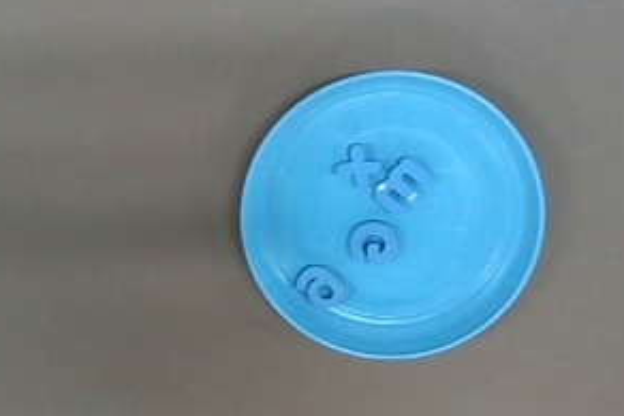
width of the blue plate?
19.8 cm
